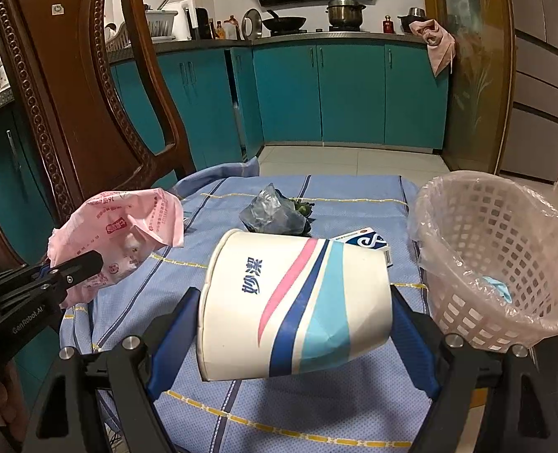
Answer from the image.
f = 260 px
closer one? the grey crumpled bag at (273, 214) / the spot at (316, 115) Answer: the grey crumpled bag at (273, 214)
What's the camera's distance to the lined white trash basket at (501, 260)? Answer: 316 mm
What's the distance from my viewpoint to the spot at (124, 264)? Answer: 172 mm
If I'm looking through this camera, how far away is the spot at (426, 289)? Answer: 224 mm
Is it the spot at (500, 117) or the spot at (204, 115) that's farther from the camera? Answer: the spot at (204, 115)
Find the distance between the spot at (419, 243) and the camera. Answer: 234 mm
